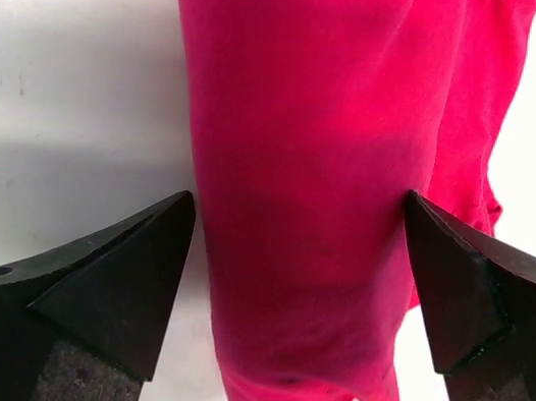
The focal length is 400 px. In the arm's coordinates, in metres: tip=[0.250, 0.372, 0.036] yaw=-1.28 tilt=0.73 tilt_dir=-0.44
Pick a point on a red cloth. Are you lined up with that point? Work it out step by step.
Red cloth: at (357, 40)
Where the gripper would land if lowered vertically: (297, 204)
Error right in the picture ~ 0.006 m
Error up in the picture ~ 0.061 m
Picture right, in the arm's axes = (cos(yaw), sin(yaw)) = (cos(-1.28), sin(-1.28)) = (0.287, -0.958)
Picture up, in the arm's axes = (-sin(yaw), cos(yaw)) = (0.958, 0.287)
Move = error right * picture right + error up * picture up = 0.006 * (0.287, -0.958) + 0.061 * (0.958, 0.287) = (0.060, 0.012) m
New position = tip + move = (0.250, 0.372) + (0.060, 0.012) = (0.310, 0.384) m
Distance to move = sqrt(0.060**2 + 0.012**2) = 0.061 m
Lined up (within 0.02 m)? 0.061 >= 0.02, so no
